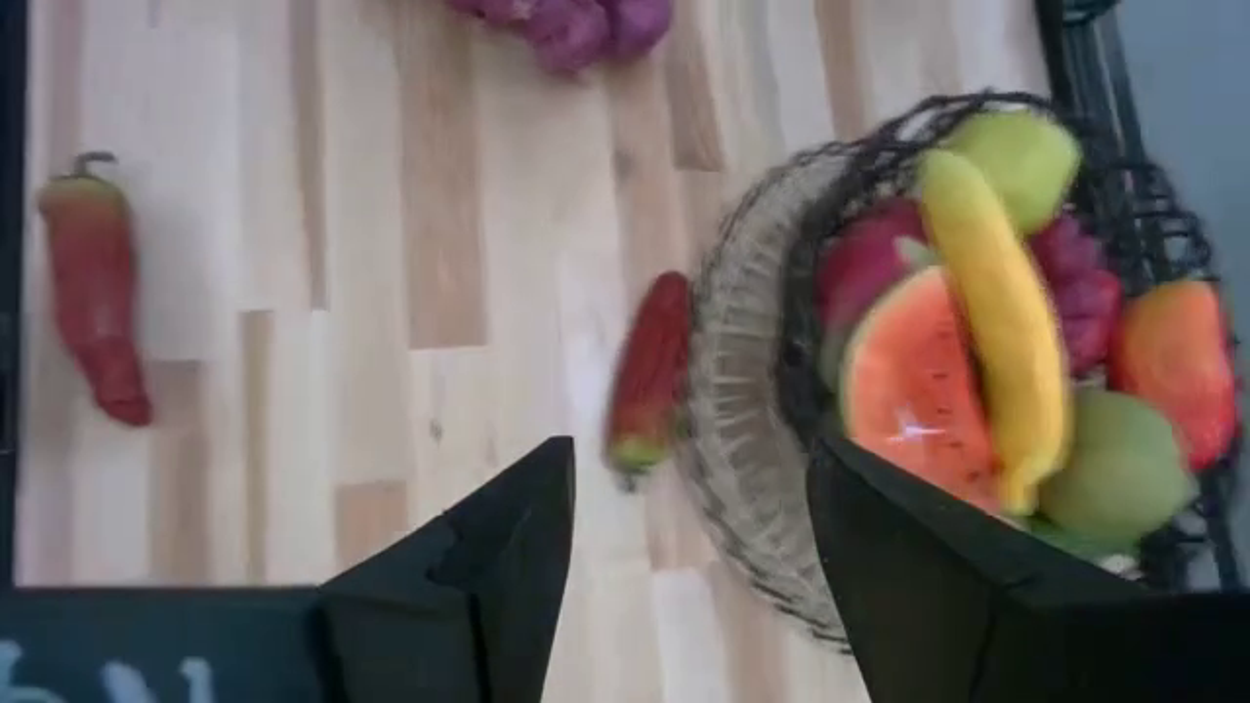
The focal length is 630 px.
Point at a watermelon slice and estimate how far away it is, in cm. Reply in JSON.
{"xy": [909, 401], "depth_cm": 32.4}
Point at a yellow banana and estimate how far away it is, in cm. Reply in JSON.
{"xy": [1012, 323], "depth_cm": 31.7}
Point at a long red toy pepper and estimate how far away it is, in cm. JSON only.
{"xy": [84, 207], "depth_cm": 31.6}
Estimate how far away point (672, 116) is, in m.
0.448
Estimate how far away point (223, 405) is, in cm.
34.1
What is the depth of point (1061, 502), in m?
0.334
